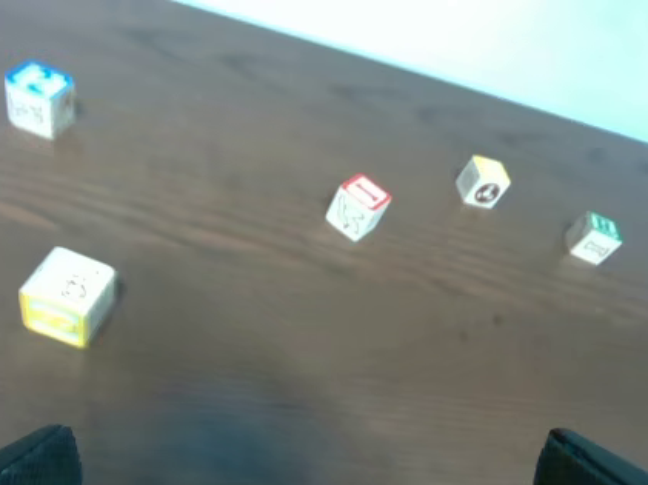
(1) How much more must the gripper move forward for its fingers to be level with the cube seen at <70, 287>?
[A] 8.1cm [B] 13.0cm
Solution: B
